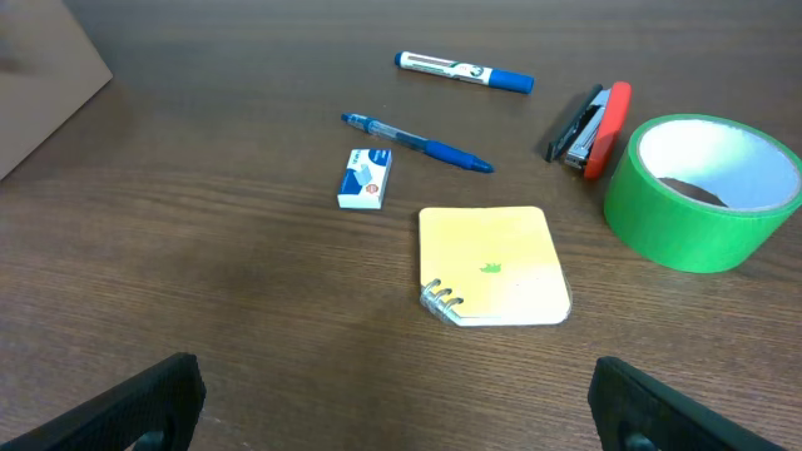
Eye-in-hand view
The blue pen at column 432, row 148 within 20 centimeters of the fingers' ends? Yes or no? no
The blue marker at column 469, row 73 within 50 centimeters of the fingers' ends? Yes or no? yes
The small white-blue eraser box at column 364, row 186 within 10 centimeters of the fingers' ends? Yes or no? no
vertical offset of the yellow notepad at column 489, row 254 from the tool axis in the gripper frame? 4.7 centimeters down
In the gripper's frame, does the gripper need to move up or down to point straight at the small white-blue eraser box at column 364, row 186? down
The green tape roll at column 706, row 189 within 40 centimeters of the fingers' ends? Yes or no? yes
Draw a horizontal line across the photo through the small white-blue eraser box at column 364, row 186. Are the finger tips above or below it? below
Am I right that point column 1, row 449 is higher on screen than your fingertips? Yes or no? no
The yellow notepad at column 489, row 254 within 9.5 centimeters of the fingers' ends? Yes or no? no
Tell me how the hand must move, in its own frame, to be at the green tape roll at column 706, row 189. 21.4 centimeters to the right, 2.3 centimeters down, 19.5 centimeters forward
